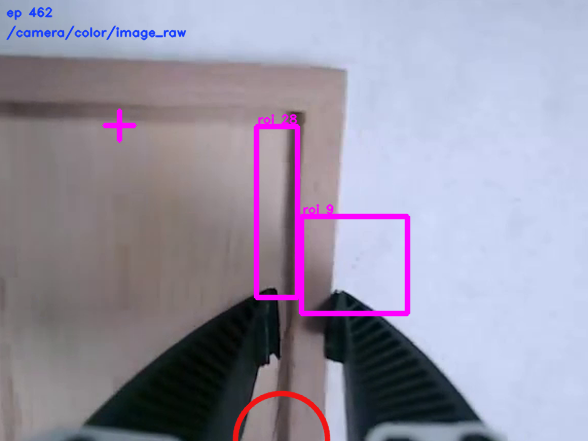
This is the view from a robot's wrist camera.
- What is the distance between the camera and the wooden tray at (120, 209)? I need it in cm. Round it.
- 13 cm
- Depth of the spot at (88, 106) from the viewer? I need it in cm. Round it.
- 12 cm
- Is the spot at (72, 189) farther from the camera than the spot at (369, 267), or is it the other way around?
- the spot at (369, 267)
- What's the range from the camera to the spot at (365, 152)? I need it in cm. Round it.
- 14 cm
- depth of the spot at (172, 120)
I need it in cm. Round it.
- 13 cm
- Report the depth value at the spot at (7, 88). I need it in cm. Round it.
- 12 cm
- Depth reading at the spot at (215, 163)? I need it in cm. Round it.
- 13 cm
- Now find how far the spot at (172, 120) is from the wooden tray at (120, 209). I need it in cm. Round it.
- 3 cm
